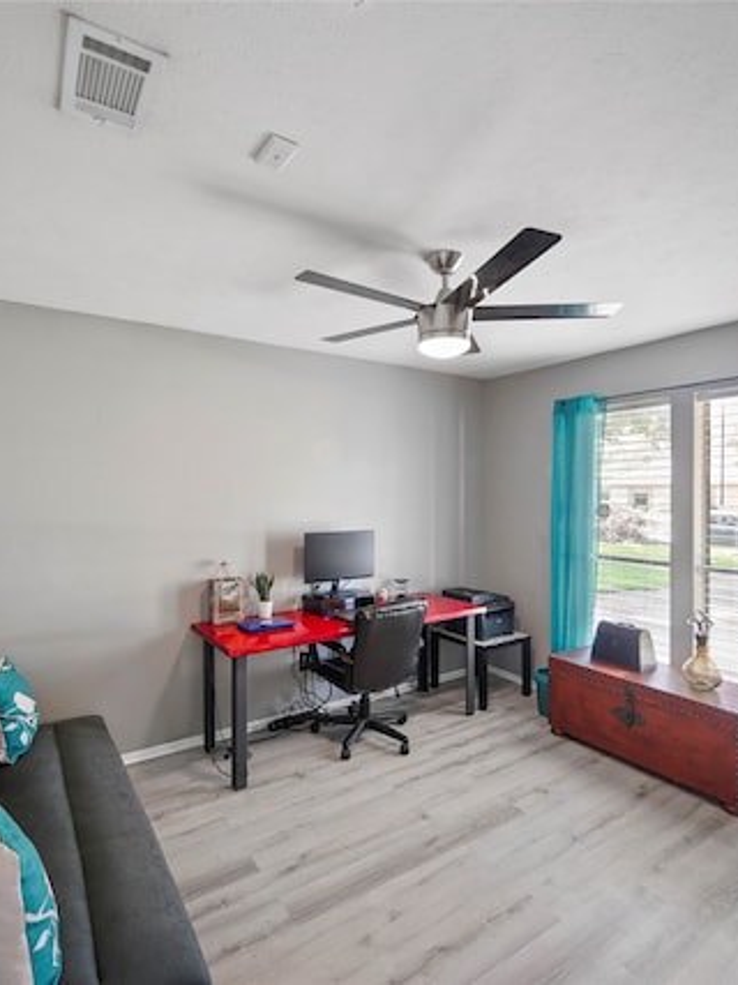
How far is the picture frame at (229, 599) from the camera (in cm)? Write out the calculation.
Edges: (226, 575), (226, 623)
Real span ≈ 28.6 cm
Apparent span = 623 − 575 = 48 px
Focal length ≈ 530 px
Depth = focal length × real span / apparent span = 530 × 28.6 / 48 = 315.8 cm
